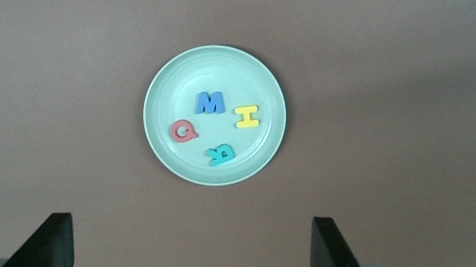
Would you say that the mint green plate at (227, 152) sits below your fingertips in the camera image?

No.

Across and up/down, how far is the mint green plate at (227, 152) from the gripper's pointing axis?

Right 0.021m; down 0.074m.

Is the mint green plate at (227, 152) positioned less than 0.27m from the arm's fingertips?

No.

